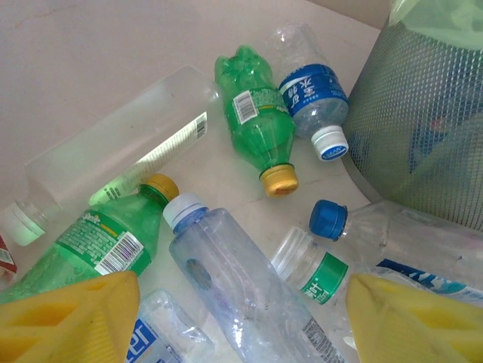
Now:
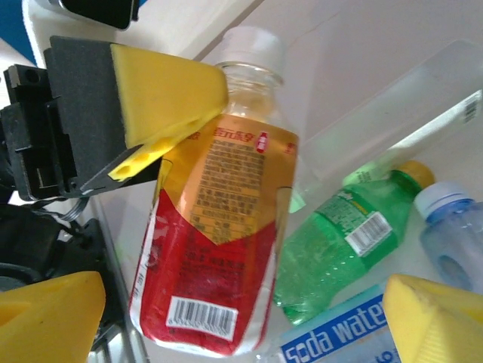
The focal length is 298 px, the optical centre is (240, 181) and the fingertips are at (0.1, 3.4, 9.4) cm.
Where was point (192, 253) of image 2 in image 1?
out of view
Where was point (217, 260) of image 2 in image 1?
out of view
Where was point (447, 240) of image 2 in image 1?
[191, 246]
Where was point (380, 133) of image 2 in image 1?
[126, 147]
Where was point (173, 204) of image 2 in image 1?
out of view
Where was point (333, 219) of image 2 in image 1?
[79, 249]
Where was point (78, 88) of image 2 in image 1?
out of view
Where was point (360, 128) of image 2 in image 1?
[105, 140]
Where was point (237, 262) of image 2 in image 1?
out of view
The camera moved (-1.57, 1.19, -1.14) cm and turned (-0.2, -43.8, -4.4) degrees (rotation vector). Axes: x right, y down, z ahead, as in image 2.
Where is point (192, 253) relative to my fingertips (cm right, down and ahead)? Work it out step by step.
Match in image 1: out of view, so can't triangulate
Depth by eye ≈ 10.2 cm
Right of the camera = (x − centre x) × depth / focal length = (192 − 240) × 10.2 / 298 = -1.6 cm
Down from the camera = (y − centre y) × depth / focal length = (253 − 181) × 10.2 / 298 = 2.5 cm
From the fingertips = (right, down, depth) − fingertips = (-1.6, 2.5, 10.2) − (0.1, 3.4, 9.4) = (-1.7, -0.9, 0.8) cm
Between the fingers? maybe
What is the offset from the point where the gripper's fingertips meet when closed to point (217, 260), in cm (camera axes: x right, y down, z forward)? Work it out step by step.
Match in image 1: out of view, so can't triangulate
Depth by eye ≈ 10.2 cm
Right of the camera = (x − centre x) × depth / focal length = (217 − 240) × 10.2 / 298 = -0.8 cm
Down from the camera = (y − centre y) × depth / focal length = (260 − 181) × 10.2 / 298 = 2.7 cm
From the fingertips = (right, down, depth) − fingertips = (-0.8, 2.7, 10.2) − (0.1, 3.4, 9.4) = (-0.9, -0.7, 0.8) cm
Between the fingers? maybe
